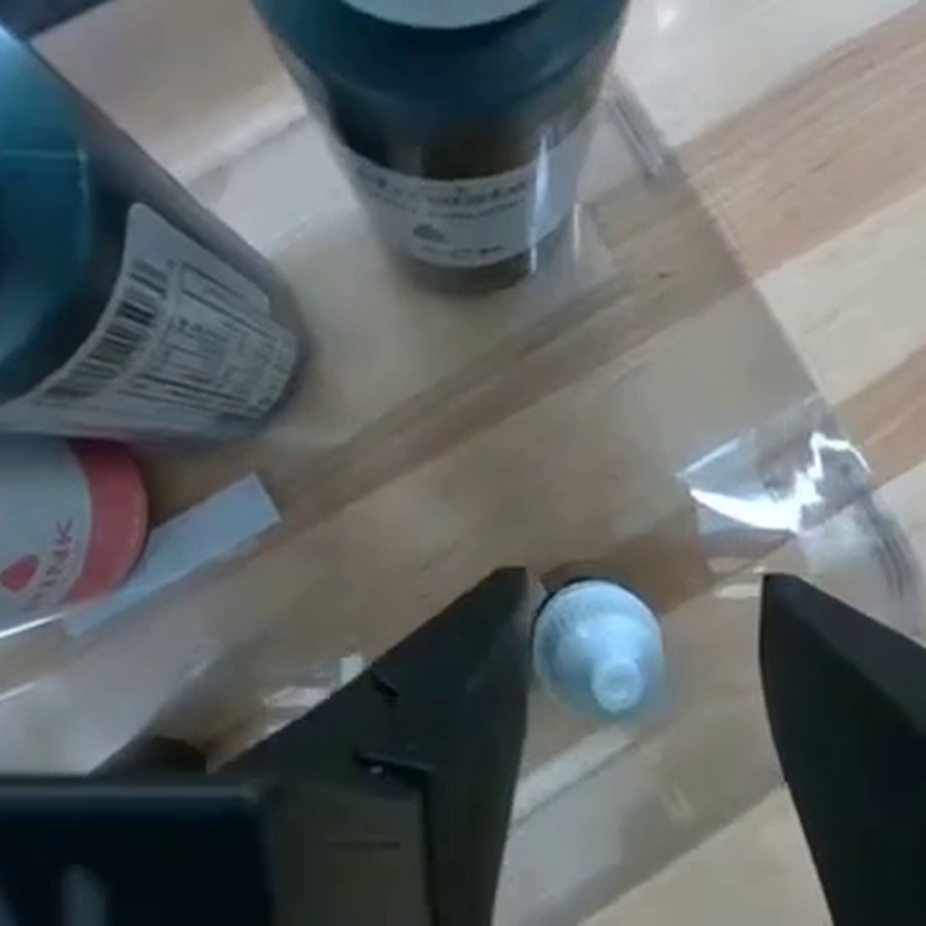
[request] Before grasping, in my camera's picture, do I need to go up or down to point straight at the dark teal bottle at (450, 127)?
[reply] up
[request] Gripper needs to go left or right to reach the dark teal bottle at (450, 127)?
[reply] left
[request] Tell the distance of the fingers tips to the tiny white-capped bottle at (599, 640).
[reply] 13 millimetres
